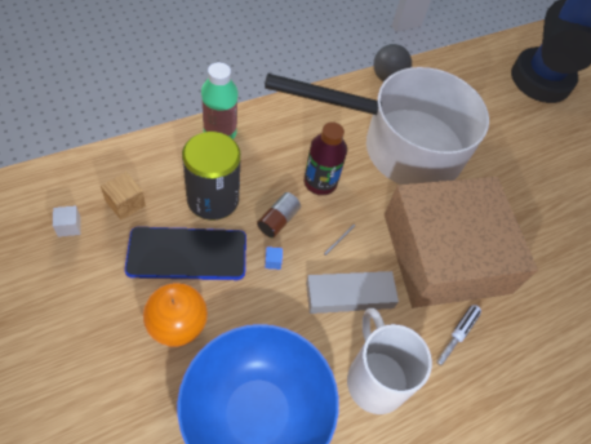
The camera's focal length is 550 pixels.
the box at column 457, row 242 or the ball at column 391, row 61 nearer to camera the box
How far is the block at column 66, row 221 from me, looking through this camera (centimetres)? 72.9 centimeters
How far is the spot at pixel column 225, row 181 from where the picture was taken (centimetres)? 70.8 centimeters
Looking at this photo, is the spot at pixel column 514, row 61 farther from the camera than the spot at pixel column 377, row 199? yep
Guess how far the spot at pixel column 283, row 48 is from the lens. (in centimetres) 225.3 centimeters
